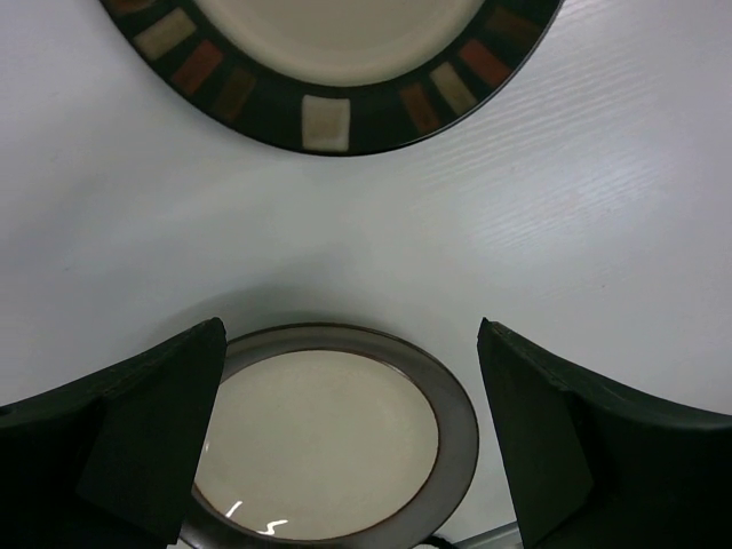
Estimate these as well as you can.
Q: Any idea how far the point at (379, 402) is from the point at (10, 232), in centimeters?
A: Roughly 24.5 cm in a straight line.
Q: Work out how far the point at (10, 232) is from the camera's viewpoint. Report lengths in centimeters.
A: It's 24.3 cm away.
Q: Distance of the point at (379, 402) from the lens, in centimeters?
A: The depth is 31.8 cm.
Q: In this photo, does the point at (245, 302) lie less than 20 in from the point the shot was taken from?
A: Yes
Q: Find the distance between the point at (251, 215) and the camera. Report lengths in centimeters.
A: About 25.5 cm from the camera.
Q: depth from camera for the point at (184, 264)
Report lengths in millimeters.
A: Maybe 262 mm.
